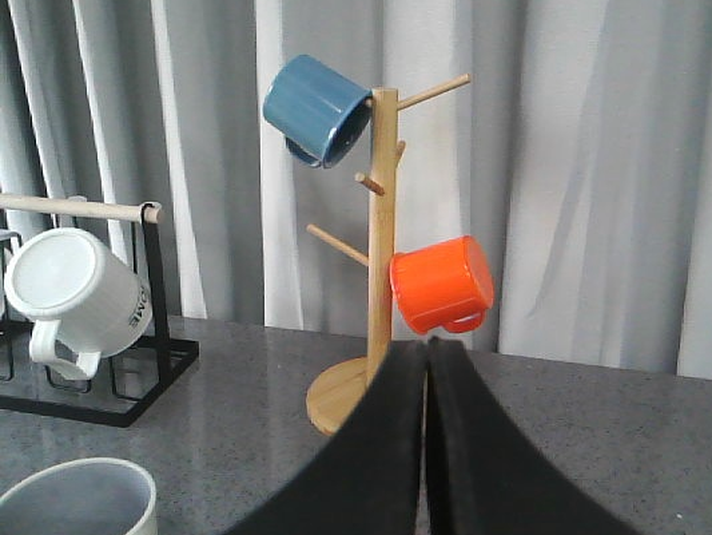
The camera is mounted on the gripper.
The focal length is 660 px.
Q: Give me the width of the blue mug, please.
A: 8.2 centimetres.
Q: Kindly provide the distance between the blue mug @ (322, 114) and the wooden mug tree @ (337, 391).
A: 26.0 centimetres.
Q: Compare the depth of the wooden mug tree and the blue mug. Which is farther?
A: The wooden mug tree.
